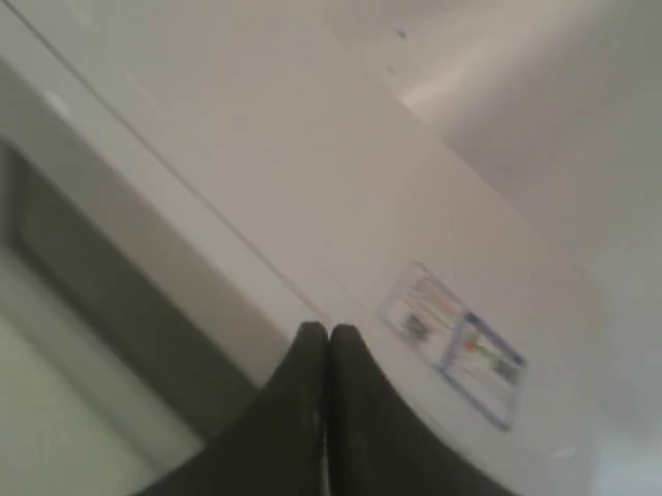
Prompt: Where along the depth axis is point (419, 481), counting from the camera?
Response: 6.2 cm

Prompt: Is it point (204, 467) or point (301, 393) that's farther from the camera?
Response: point (301, 393)

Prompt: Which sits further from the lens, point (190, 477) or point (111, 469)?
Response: point (111, 469)

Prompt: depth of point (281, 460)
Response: 6.5 cm

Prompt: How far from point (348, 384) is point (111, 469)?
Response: 34.2 cm

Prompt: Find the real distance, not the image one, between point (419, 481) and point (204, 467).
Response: 2.6 cm

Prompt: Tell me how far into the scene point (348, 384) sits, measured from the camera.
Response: 8.8 cm

